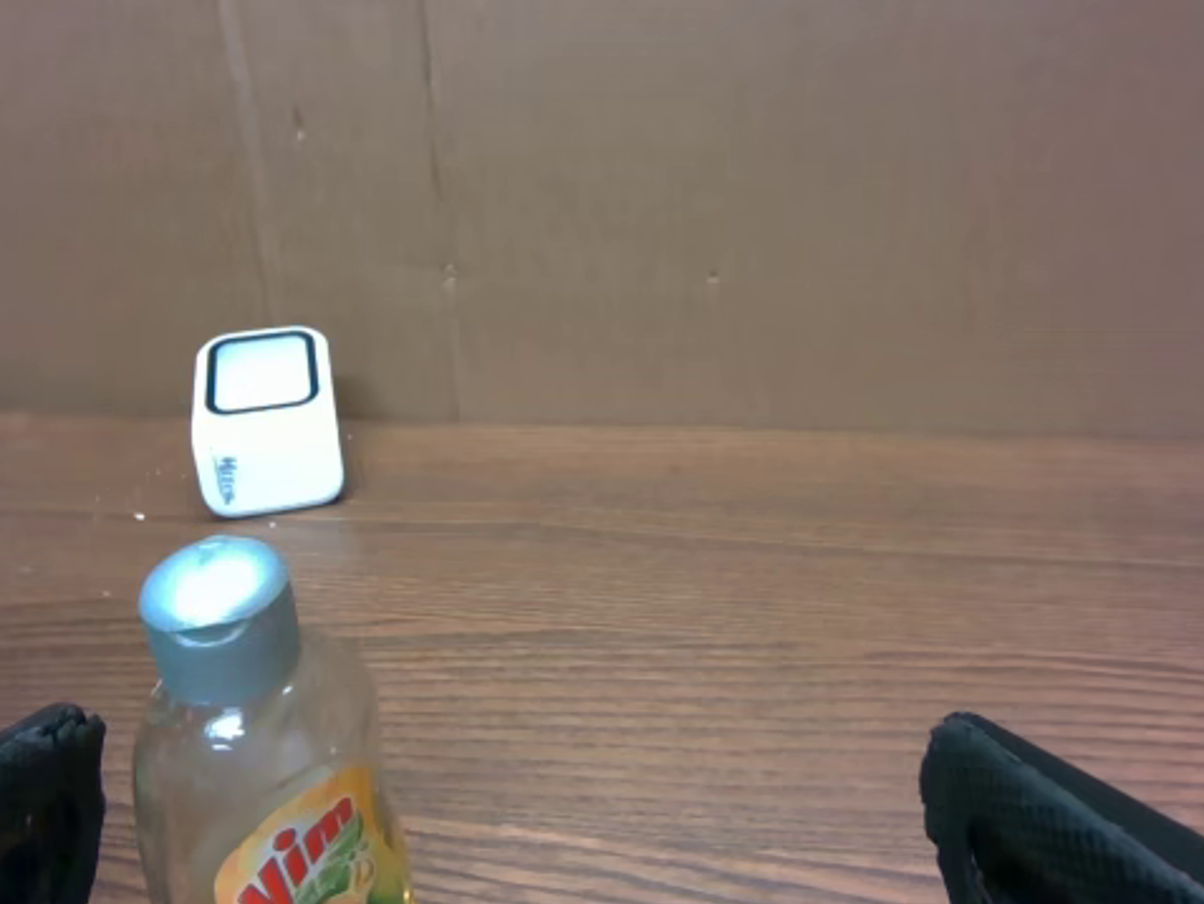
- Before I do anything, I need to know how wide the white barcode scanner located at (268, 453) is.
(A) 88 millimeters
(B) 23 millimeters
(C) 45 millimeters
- A
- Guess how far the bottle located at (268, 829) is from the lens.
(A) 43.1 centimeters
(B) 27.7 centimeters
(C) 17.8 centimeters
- C
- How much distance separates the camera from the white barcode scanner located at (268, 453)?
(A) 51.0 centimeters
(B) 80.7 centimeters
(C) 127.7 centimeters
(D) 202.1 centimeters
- A
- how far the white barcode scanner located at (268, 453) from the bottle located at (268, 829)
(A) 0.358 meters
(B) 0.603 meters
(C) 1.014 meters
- A
